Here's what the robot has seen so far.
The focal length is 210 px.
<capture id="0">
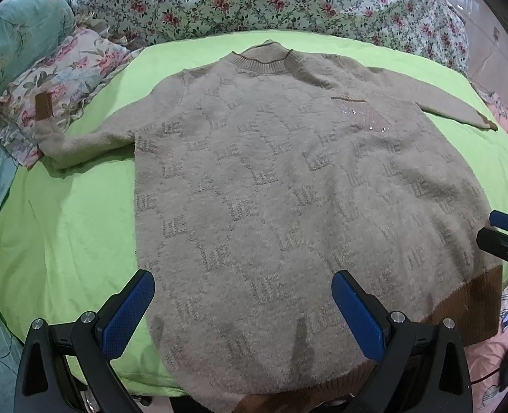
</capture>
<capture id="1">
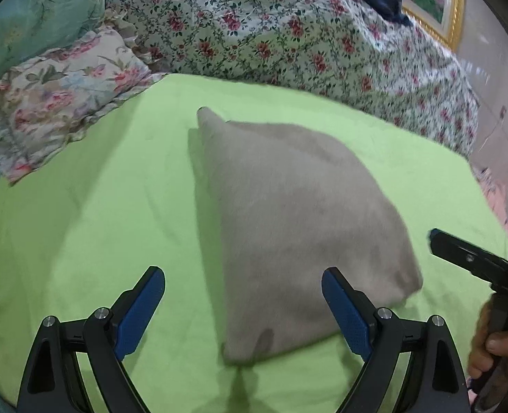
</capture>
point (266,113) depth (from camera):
41 centimetres.
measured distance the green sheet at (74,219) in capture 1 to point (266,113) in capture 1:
38 centimetres.
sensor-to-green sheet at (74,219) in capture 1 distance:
20 centimetres.
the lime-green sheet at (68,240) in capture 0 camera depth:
19 centimetres.
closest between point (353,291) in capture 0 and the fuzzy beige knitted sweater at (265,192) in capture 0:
Point (353,291) in capture 0.
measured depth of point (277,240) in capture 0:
19 centimetres.
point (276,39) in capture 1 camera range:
39 centimetres.
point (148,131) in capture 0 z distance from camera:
25 centimetres.
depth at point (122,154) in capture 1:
28 centimetres.
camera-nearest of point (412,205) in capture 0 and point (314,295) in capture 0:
Point (314,295) in capture 0.
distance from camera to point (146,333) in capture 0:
15 centimetres.
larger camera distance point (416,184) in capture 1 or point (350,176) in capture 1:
Point (416,184) in capture 1.
